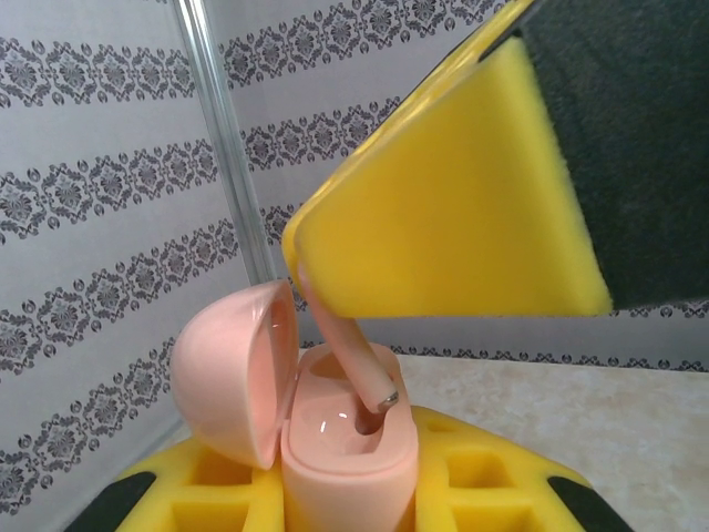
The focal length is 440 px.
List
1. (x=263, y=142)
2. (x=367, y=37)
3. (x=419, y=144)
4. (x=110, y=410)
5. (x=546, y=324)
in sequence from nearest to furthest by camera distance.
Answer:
(x=419, y=144)
(x=110, y=410)
(x=367, y=37)
(x=546, y=324)
(x=263, y=142)

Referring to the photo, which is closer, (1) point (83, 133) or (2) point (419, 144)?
(2) point (419, 144)

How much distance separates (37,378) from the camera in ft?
1.571

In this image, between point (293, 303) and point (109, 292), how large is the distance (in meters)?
0.550

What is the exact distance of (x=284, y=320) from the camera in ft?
0.292

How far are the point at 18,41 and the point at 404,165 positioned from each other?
0.605 m

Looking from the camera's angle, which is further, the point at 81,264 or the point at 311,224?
the point at 81,264

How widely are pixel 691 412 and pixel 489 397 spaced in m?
0.205

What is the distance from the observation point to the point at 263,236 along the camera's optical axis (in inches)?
31.08

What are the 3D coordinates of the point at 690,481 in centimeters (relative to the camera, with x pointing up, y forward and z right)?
(-18.7, 38.1, 30.3)

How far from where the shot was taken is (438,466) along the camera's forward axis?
6.5 centimetres

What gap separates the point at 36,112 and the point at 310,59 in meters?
0.357

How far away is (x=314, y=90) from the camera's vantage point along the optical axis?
0.650 m

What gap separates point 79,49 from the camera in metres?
0.531

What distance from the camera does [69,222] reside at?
517mm

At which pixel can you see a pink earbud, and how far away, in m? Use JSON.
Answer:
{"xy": [352, 359], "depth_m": 0.074}

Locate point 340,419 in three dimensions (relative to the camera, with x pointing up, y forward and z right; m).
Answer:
(-0.025, 0.072, -0.001)

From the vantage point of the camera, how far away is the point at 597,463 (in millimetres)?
416

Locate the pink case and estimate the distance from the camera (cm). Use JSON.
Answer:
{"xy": [345, 444], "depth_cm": 6.8}
